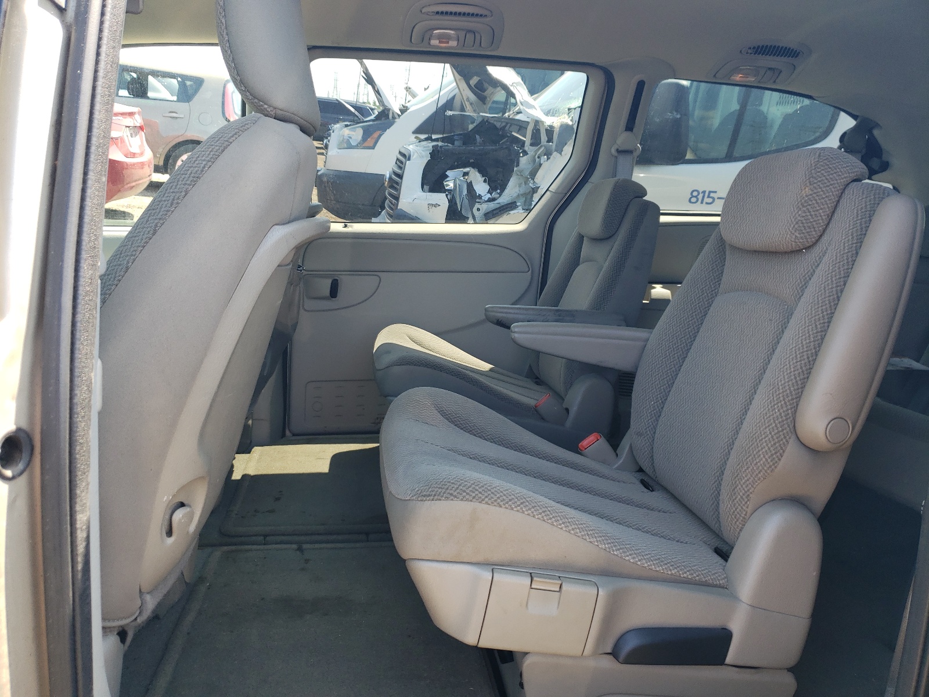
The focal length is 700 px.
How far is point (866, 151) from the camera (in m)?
2.216
